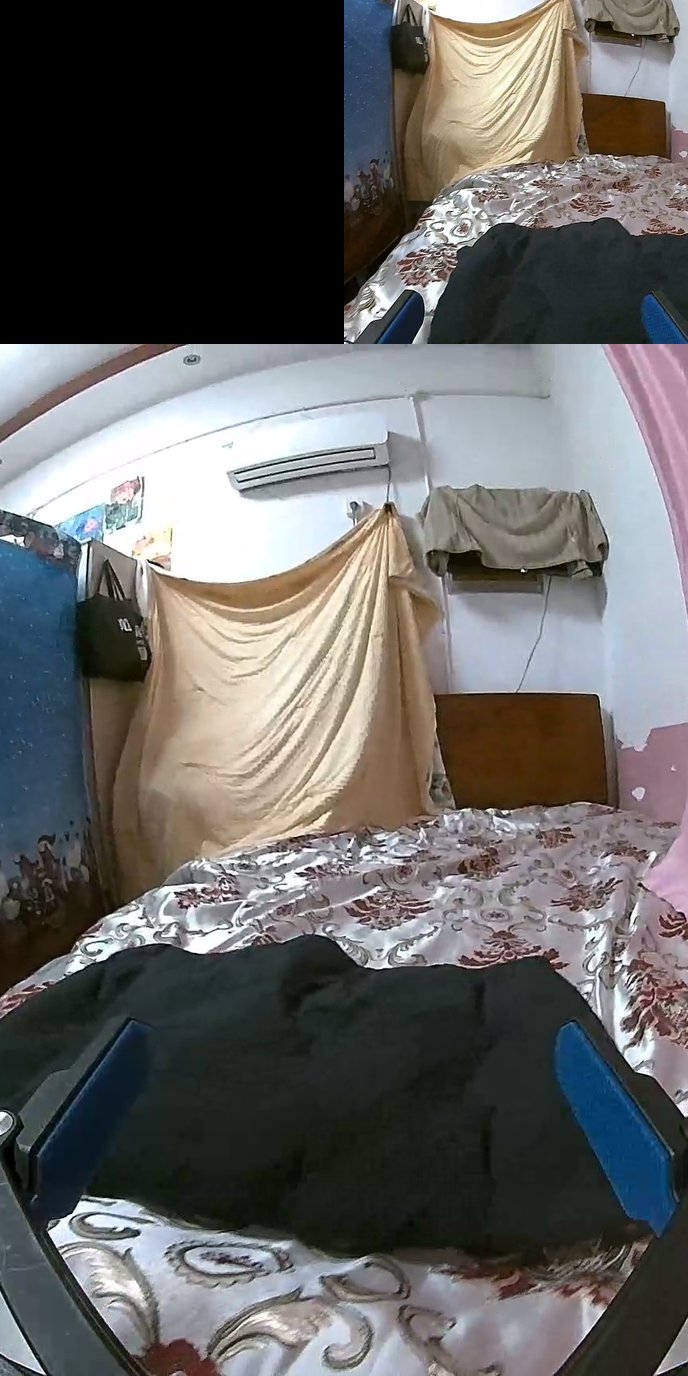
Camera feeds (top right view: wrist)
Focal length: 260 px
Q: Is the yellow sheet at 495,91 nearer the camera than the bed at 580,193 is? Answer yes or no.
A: no
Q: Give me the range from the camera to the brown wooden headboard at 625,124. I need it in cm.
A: approx. 175.6 centimetres
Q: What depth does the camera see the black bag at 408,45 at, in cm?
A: approx. 129.7 centimetres
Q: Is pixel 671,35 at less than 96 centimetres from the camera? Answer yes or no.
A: no
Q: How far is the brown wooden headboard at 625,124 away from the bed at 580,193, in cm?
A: approx. 108.1 centimetres
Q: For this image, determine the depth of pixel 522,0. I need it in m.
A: approx. 1.875 metres
